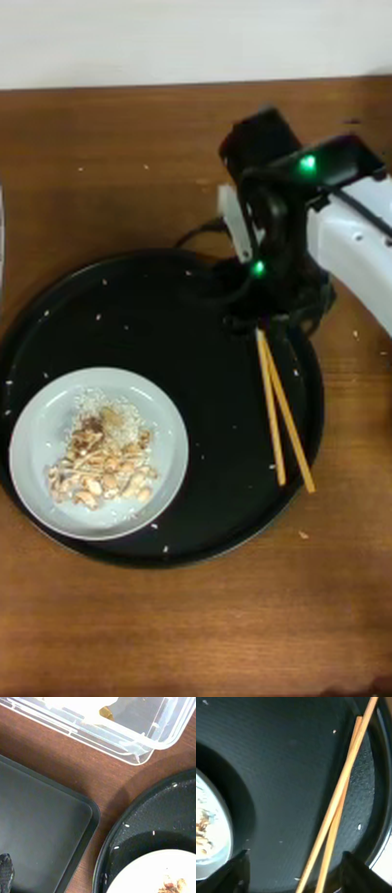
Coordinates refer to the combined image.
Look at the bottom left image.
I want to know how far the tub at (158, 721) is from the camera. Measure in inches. about 11.2 in
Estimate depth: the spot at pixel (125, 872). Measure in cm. about 26.6 cm
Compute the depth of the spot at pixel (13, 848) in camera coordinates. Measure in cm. about 27.9 cm
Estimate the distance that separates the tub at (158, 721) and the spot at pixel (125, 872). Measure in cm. about 22.1 cm
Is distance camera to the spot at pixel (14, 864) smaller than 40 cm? yes
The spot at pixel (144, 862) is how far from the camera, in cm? about 27.1 cm
